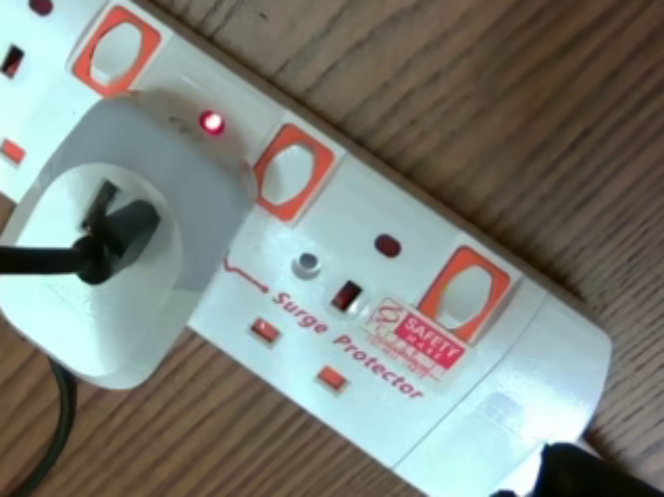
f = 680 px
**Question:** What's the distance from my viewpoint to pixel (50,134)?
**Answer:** 6.8 in

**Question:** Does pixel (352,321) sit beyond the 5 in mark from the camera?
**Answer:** yes

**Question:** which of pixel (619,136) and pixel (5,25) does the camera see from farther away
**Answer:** pixel (619,136)

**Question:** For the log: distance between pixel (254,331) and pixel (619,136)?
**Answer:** 4.3 in

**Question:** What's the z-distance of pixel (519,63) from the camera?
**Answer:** 7.3 in

